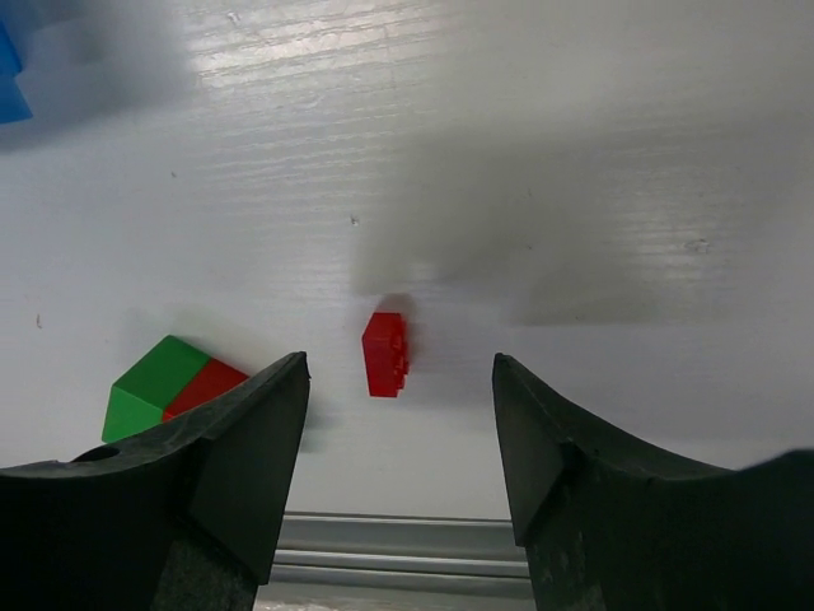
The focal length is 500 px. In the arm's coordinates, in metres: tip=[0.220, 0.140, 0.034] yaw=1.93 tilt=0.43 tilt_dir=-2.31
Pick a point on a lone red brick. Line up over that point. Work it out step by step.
Lone red brick: at (386, 353)
Going straight down, the gripper lands at: (414, 330)
Gap right in the image ≈ -0.006 m
Gap up in the image ≈ -0.003 m
Image right, in the arm's axes = (cos(yaw), sin(yaw)) = (cos(1.93), sin(1.93)) = (-0.352, 0.936)
Image up, in the arm's axes = (-sin(yaw), cos(yaw)) = (-0.936, -0.352)
Move = gap right × image right + gap up × image up = -0.006 × (-0.352, 0.936) + (-0.003) × (-0.936, -0.352) = (0.005, -0.005) m
New position = tip + move = (0.220, 0.140) + (0.005, -0.005) = (0.225, 0.135) m
Length of the move = √(0.005² + (-0.005)²) = 0.007 m
Lined up before moving (within 0.02 m)? 0.007 < 0.02, so yes
